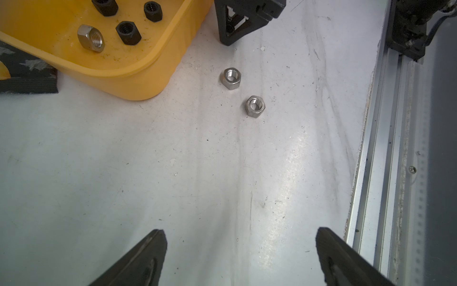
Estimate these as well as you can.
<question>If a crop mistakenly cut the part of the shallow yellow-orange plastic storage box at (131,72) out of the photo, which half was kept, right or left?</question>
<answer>Right.</answer>
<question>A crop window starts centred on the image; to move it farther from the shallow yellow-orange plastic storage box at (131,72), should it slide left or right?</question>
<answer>Right.</answer>
